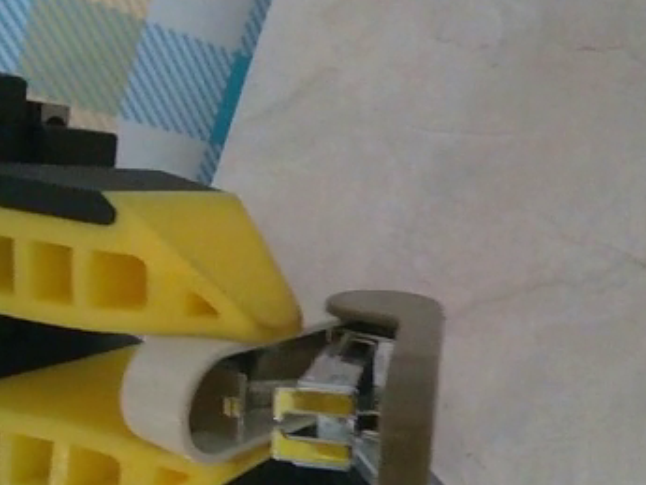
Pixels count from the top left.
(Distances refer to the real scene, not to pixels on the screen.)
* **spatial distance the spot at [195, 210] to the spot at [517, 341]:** 247 millimeters
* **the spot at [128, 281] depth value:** 138 millimeters
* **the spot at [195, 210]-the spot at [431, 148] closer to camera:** the spot at [195, 210]
